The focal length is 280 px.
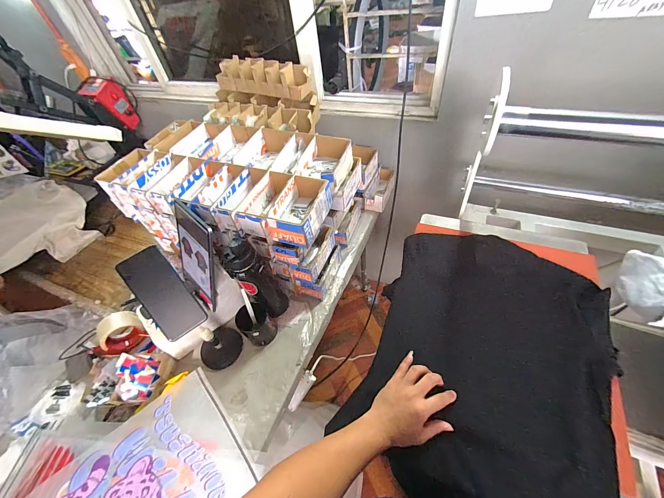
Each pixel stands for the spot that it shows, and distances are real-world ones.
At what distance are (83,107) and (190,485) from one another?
156.7 centimetres

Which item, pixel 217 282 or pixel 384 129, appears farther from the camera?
pixel 384 129

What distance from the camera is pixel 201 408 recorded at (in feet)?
1.99

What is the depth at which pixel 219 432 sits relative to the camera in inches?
23.01

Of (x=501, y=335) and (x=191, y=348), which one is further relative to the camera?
(x=191, y=348)

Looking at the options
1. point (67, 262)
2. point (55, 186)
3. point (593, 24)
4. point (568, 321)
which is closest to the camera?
point (568, 321)

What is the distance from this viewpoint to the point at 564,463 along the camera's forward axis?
43.7 centimetres

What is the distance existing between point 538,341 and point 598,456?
0.18 meters

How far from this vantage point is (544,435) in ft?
1.52

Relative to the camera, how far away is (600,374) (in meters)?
0.49

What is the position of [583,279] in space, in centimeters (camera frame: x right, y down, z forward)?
(53.8, 6.6, 60.4)

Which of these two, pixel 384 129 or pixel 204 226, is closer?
pixel 204 226

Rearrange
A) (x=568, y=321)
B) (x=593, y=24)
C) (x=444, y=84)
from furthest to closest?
(x=444, y=84)
(x=593, y=24)
(x=568, y=321)

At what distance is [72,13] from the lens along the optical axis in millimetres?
1207

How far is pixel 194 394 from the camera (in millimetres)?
628

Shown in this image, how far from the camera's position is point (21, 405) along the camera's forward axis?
866mm

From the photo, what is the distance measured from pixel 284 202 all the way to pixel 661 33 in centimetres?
89.2

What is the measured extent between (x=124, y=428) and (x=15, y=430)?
1.102ft

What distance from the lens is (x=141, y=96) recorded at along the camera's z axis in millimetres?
1417

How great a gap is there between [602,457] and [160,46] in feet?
5.84

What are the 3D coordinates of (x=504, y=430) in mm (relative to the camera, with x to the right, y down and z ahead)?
(297, 312, 487)

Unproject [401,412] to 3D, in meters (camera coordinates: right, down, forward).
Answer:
(0.113, 0.268, 0.462)

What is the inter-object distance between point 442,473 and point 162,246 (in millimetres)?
1007
